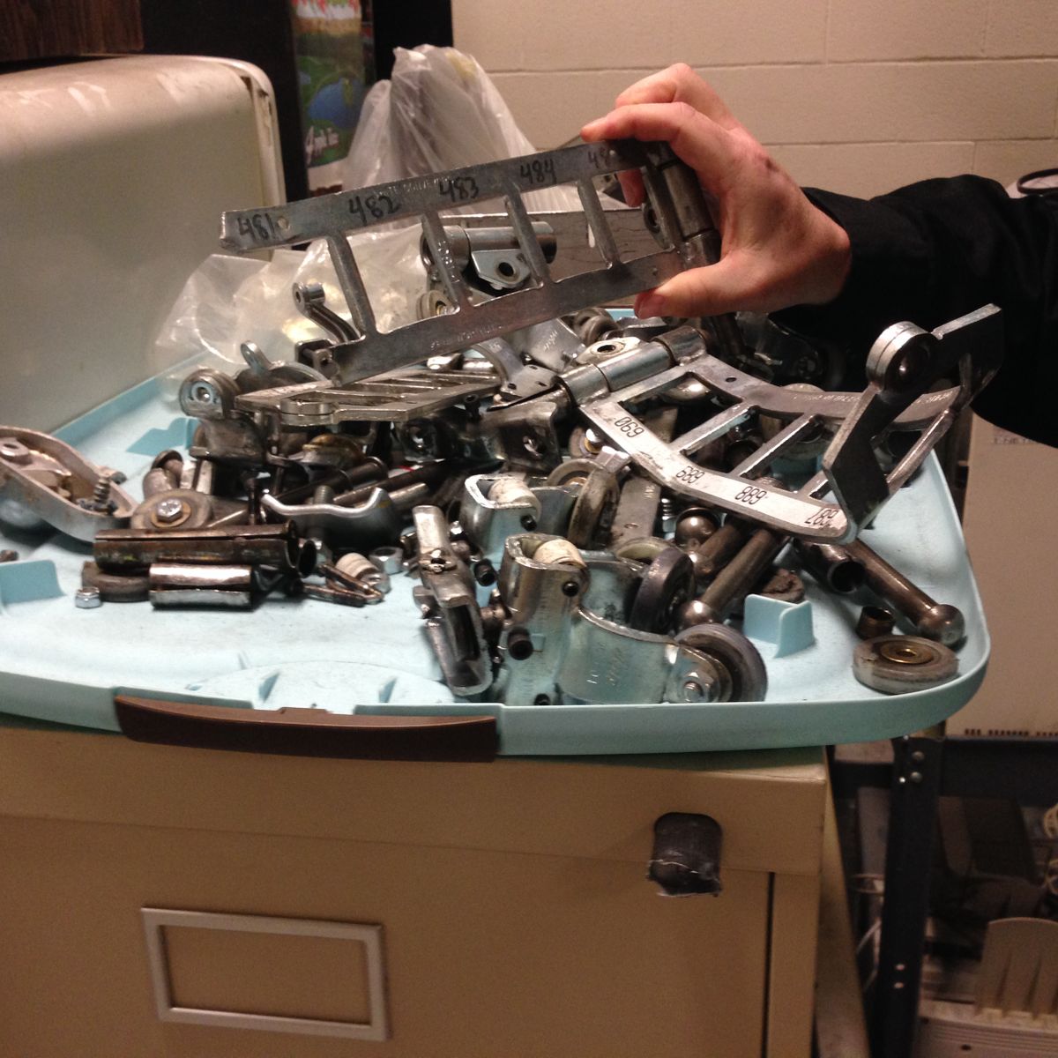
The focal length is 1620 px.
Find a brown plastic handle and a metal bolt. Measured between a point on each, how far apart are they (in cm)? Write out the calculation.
Brown plastic handle: pixel (308, 732), depth ≈ 63.2 cm
Metal bolt: pixel (909, 598), depth ≈ 68.6 cm
Gap in the image plane ≈ 25.2 cm
Depth gap = 68.6 − 63.2 = 5.4 cm
Straight-line distance = √(gap in the image plane² + depth gap²) = √(25.2² + 5.4²) = 25.8 cm
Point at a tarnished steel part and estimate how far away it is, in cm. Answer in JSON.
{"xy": [445, 250], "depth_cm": 74.2}
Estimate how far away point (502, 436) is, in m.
0.796
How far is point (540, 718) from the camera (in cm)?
62.9
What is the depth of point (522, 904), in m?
0.676
